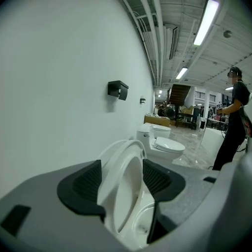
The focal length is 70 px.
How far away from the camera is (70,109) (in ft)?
0.959

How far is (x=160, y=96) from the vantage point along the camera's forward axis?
5029 millimetres

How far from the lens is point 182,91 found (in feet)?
12.085

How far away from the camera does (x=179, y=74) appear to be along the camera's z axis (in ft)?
7.321

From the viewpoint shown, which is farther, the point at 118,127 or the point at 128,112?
the point at 128,112

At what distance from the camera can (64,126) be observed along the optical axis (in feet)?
0.909

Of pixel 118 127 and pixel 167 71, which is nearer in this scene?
pixel 118 127

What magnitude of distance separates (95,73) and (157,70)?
288.5 cm

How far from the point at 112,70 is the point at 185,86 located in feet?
16.411

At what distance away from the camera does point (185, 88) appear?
3.481 metres

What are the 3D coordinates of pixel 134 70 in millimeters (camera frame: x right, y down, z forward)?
(129, -798, 922)

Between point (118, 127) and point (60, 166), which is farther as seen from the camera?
point (118, 127)

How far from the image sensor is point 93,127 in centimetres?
45.1

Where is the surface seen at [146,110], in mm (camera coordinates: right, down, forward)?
(707, -523, 2436)

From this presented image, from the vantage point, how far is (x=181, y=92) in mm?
3773

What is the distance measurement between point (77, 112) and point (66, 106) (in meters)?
0.066

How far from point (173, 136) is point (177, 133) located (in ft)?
1.593
